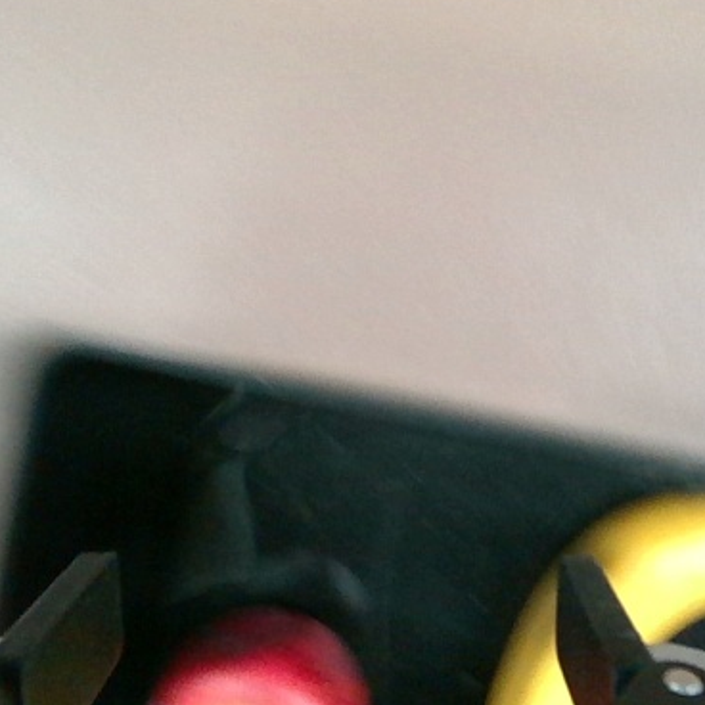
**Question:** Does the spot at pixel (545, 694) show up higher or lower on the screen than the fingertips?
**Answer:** lower

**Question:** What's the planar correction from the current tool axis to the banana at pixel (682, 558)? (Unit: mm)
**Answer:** 120 mm right, then 36 mm down

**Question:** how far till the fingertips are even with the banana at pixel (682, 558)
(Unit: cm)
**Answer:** 10.6 cm

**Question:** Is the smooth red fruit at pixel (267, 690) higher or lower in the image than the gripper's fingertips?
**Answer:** lower

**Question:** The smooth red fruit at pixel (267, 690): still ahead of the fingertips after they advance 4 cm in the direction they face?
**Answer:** yep

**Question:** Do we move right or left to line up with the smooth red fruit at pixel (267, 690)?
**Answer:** left

